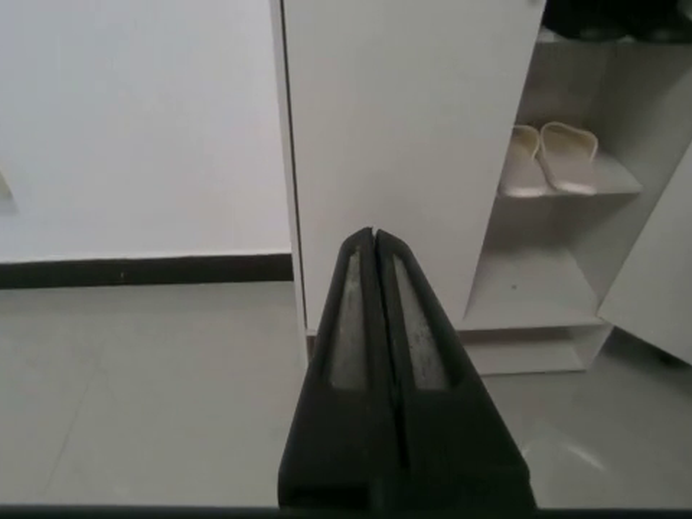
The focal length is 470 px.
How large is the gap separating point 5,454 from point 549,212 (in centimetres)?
104.4

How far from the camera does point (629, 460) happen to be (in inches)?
29.63

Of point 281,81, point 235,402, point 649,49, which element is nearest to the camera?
point 281,81

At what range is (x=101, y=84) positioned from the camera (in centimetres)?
73.5

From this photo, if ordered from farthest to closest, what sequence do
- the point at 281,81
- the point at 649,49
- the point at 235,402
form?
the point at 235,402 > the point at 649,49 > the point at 281,81

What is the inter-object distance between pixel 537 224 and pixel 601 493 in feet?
1.555

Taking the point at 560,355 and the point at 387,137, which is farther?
the point at 560,355

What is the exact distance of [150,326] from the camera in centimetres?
91.7

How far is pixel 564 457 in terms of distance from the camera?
0.753 metres

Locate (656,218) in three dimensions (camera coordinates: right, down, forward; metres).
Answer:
(0.412, -0.055, 0.638)

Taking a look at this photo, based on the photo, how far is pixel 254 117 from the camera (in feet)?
2.579

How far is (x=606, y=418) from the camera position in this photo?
0.801m

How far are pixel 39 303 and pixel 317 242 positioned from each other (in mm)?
700

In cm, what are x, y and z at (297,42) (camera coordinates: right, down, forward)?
(-4.6, -20.3, 44.5)

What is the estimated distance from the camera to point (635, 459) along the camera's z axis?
0.755 meters

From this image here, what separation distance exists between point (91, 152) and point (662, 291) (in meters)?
0.926

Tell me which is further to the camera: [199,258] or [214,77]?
[199,258]

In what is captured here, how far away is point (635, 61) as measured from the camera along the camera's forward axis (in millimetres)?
698

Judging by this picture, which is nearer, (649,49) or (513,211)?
(649,49)

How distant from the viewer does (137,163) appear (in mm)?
824

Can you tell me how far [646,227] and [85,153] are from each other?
881 mm

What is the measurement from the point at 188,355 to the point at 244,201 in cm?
30.5

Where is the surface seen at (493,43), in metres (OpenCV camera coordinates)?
(0.143, -0.210, 0.467)
